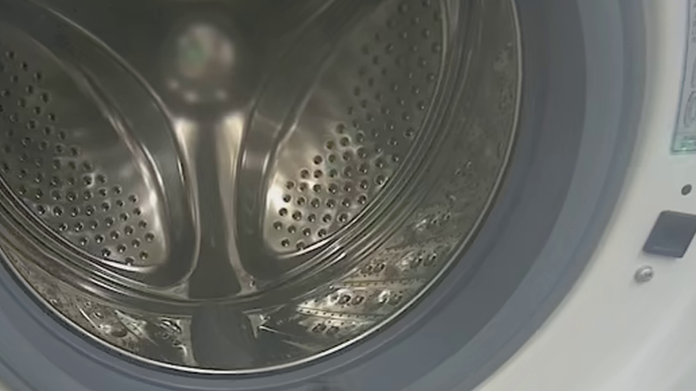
### In this picture, how far from the camera is the surface at [287, 27]? I need it in inches.
About 24.7in

### the camera and the surface at [426, 138] less than 60in apart? Write 1 for yes and 0 for no.
1

### distance from camera to the surface at [532, 155]? I need it in inches.
About 14.8in

